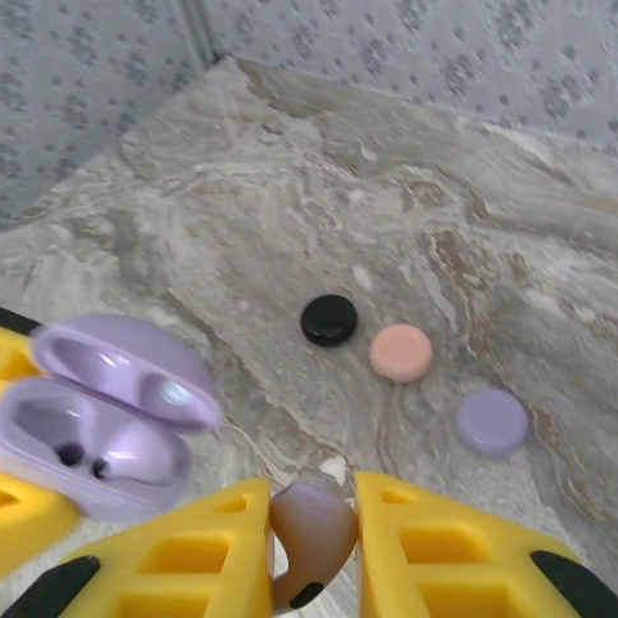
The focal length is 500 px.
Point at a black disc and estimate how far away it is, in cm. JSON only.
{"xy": [330, 316], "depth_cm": 42.4}
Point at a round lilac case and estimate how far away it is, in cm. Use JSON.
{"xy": [88, 431], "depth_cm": 11.5}
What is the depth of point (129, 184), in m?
0.619
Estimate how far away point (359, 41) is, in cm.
62.1
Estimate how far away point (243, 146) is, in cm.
62.2
